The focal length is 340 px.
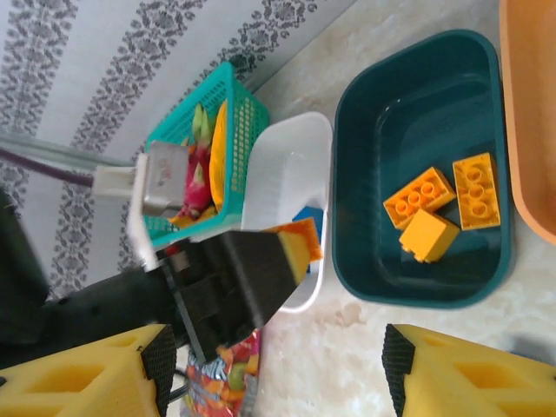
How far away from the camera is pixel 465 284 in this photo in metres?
0.32

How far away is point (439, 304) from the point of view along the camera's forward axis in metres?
0.27

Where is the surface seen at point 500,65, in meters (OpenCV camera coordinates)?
(0.179, -0.118, 0.272)

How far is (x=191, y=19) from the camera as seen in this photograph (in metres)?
0.50

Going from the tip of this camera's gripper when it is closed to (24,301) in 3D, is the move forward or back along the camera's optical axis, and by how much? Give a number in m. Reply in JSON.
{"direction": "forward", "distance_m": 0.055}

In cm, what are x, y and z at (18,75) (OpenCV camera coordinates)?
(-43.8, -23.1, 57.0)

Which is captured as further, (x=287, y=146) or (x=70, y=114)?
(x=70, y=114)

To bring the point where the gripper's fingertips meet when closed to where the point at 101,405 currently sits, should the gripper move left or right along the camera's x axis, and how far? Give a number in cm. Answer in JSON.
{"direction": "left", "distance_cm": 3.1}

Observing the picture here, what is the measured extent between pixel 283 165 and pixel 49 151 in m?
0.57

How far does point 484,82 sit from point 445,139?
62mm

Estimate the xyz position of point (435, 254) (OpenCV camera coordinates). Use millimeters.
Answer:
(150, 40, 323)

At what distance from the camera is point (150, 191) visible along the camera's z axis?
19.9 cm

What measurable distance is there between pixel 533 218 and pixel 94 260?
80.9 centimetres

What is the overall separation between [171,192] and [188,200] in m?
0.44

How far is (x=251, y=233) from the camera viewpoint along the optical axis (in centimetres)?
20.4

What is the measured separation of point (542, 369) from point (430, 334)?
0.02m

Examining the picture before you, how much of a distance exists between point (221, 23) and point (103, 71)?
9.03 inches

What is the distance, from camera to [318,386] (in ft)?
1.40

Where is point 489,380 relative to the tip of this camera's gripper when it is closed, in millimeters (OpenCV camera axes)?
(43, -1, -23)

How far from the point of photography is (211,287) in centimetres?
18.1

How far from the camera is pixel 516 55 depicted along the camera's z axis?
0.28 m

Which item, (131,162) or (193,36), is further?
(131,162)

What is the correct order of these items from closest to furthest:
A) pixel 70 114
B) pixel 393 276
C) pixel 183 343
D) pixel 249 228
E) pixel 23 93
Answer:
pixel 183 343
pixel 393 276
pixel 249 228
pixel 23 93
pixel 70 114

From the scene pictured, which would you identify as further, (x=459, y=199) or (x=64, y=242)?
(x=64, y=242)

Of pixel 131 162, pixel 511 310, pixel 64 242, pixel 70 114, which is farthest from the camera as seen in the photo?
pixel 131 162

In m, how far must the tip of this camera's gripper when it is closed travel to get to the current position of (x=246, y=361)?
0.44

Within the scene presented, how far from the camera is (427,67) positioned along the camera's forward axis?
34.9 cm
